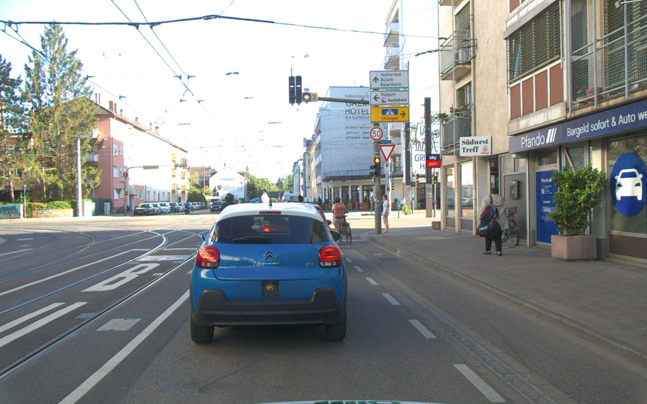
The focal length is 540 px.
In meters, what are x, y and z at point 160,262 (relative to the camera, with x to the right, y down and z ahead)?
(-4.15, 1.51, 13.45)

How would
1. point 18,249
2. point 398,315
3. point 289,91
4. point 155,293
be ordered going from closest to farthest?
point 398,315, point 155,293, point 18,249, point 289,91

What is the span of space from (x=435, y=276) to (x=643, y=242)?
3966 millimetres

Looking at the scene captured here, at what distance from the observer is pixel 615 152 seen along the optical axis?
37.8 ft

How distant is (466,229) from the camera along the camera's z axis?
67.3 ft

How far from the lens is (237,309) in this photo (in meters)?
5.42

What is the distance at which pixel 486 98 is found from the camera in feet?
59.2

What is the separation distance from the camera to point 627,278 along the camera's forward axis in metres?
8.80

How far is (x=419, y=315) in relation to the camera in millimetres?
7469

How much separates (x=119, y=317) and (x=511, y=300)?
18.2ft

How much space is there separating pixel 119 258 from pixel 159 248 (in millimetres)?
2778

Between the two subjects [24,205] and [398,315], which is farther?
[24,205]

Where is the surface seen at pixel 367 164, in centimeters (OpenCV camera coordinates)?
(531, -452, 7447)

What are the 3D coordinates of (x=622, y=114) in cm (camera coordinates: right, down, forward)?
(544, -149, 1008)

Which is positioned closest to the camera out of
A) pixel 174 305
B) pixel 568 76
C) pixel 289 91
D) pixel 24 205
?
pixel 174 305

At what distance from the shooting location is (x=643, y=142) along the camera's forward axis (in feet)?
44.0

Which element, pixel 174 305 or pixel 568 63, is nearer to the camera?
pixel 174 305

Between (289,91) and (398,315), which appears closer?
(398,315)

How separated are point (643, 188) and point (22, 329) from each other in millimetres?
10557

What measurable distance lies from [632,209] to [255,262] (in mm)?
8531

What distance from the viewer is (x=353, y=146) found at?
7435cm

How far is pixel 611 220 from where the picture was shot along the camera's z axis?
1141 cm

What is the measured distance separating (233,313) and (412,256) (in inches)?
375
